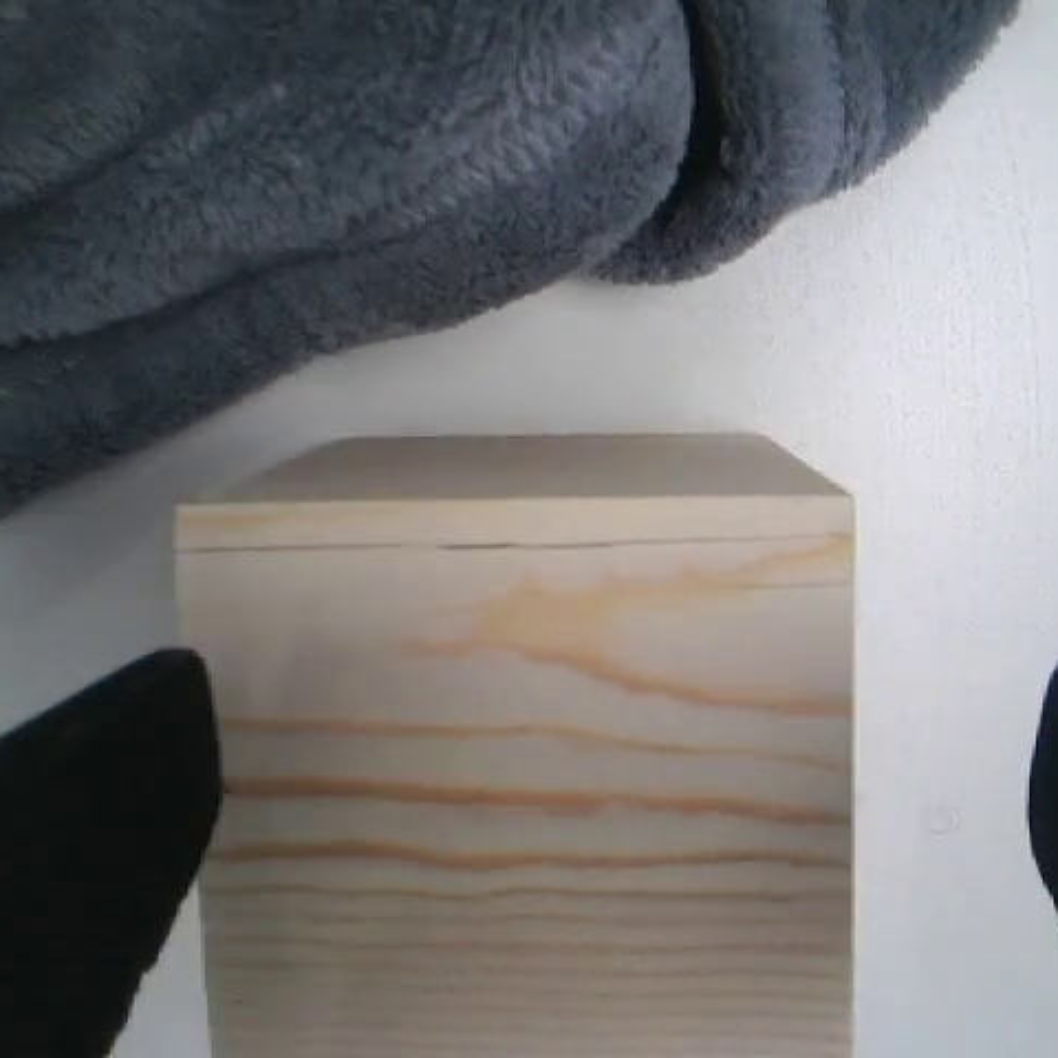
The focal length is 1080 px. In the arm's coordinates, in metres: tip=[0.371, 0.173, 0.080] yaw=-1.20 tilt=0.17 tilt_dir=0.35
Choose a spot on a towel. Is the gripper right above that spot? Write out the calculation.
Towel: at (175, 203)
Spot straight below the gripper: (621, 743)
Error right in the picture ~ -0.063 m
Error up in the picture ~ 0.065 m
Picture right, in the arm's axes = (cos(yaw), sin(yaw)) = (cos(-1.20), sin(-1.20)) = (0.362, -0.932)
Picture up, in the arm's axes = (-sin(yaw), cos(yaw)) = (0.932, 0.362)
Move = error right * picture right + error up * picture up = -0.063 * (0.362, -0.932) + 0.065 * (0.932, 0.362) = (0.038, 0.082) m
Goal = tip + move = (0.371, 0.173) + (0.038, 0.082) = (0.409, 0.255) m
Distance to move = sqrt(0.038**2 + 0.082**2) = 0.090 m
Lined up (within 0.02 m)? 0.090 >= 0.02, so no
